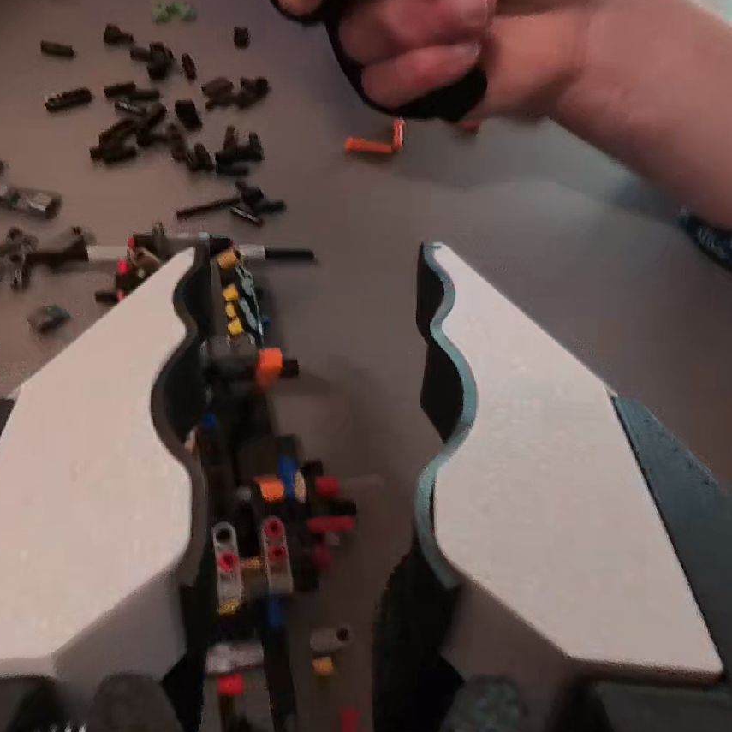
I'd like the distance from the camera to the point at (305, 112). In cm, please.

37.4 centimeters

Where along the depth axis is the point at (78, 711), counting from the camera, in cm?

6.5 centimeters

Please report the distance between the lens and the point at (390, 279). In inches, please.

13.1 inches

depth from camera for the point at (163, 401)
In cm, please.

9.3 centimeters

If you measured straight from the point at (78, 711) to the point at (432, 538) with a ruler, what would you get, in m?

0.038 meters

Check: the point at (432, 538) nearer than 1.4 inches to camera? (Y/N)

N

